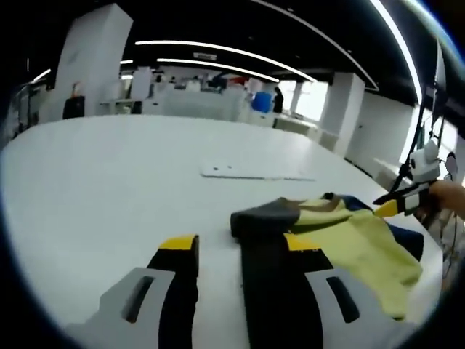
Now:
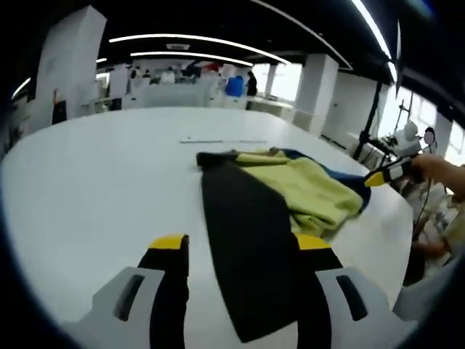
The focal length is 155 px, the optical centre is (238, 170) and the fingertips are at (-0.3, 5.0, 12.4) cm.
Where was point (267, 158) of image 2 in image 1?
[330, 214]
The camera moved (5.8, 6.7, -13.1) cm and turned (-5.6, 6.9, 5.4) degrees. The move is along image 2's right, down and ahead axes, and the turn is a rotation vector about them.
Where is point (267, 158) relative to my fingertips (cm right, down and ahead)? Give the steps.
In image 1: (330, 214)
Lens distortion: too large to triangulate
Depth ≈ 36.9 cm
Right of the camera ≈ 7.0 cm
Down from the camera ≈ -3.1 cm
Offset = (right, down, depth) − fingertips = (7.0, -3.1, 36.9) − (-0.3, 5.0, 12.4) = (7.3, -8.1, 24.5) cm
Between the fingers? no
